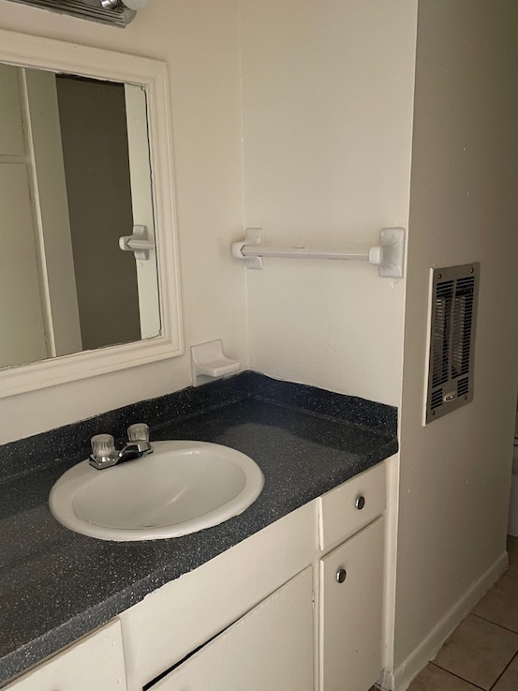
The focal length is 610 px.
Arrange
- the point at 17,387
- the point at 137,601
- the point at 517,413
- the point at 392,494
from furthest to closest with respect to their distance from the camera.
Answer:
the point at 517,413
the point at 392,494
the point at 17,387
the point at 137,601

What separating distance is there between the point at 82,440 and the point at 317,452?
56cm

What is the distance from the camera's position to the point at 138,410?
1555mm

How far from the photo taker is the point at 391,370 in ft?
4.93

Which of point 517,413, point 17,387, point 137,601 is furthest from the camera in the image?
point 517,413

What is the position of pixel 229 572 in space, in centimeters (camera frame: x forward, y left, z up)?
(114, 6, -42)

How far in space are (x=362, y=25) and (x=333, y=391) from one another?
895 mm

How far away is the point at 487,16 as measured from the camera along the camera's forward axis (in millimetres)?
1544

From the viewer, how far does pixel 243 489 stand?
1226mm

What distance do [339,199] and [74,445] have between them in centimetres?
88

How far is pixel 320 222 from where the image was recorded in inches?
62.5

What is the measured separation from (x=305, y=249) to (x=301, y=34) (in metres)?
0.54

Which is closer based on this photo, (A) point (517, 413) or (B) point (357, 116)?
(B) point (357, 116)

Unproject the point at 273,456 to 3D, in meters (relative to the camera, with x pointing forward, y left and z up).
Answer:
(1.41, -0.03, -0.26)

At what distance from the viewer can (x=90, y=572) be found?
3.19ft

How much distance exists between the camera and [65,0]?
1259 mm

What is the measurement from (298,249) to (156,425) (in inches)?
23.2

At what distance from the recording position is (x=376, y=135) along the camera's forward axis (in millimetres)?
1427

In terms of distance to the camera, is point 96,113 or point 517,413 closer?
point 96,113

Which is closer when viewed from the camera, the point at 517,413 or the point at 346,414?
the point at 346,414

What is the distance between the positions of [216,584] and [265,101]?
1218 mm

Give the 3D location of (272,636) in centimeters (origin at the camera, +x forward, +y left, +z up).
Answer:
(126, -3, -60)

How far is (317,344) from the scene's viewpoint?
1.66m
